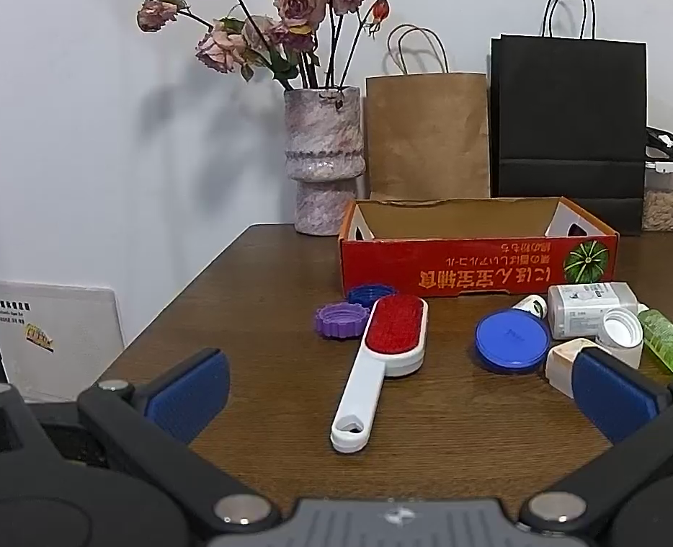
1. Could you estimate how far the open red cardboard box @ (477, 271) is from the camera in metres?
Close to 0.591 m.
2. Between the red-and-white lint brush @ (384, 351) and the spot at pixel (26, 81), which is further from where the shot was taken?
That would be the spot at pixel (26, 81).
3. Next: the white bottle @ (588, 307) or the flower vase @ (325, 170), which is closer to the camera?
The white bottle, by the look of it.
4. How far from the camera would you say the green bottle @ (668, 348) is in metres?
Roughly 0.400 m from the viewpoint.
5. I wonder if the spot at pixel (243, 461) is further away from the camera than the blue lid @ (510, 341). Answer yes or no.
no
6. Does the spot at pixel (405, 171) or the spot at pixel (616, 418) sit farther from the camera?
The spot at pixel (405, 171), by depth.
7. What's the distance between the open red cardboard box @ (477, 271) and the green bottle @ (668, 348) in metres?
0.241 m
